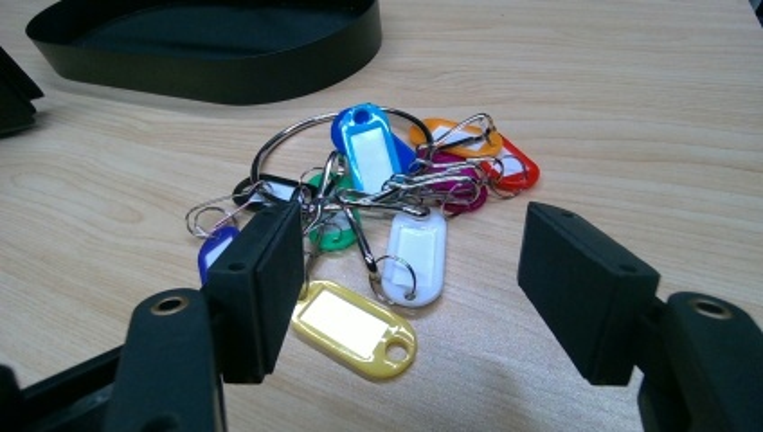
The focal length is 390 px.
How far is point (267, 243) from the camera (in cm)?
7.7
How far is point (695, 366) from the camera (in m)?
0.053
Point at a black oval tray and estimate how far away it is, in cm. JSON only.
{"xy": [251, 35], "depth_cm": 31.6}
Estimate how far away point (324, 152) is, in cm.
20.1
